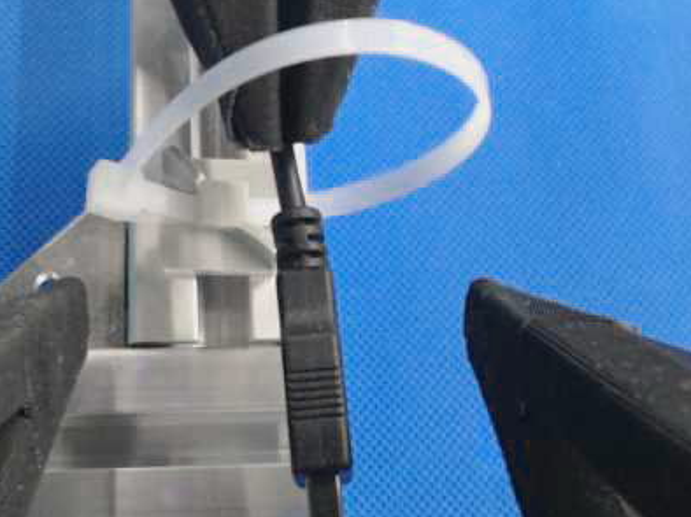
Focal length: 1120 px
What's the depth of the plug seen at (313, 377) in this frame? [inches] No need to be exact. Depth: 5 inches.
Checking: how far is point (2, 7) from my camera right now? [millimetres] Roughly 219 millimetres.
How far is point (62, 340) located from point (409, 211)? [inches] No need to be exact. 3 inches or so.
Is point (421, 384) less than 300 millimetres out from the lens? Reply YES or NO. YES
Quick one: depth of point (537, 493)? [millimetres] Around 133 millimetres.
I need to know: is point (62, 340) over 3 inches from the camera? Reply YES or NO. YES
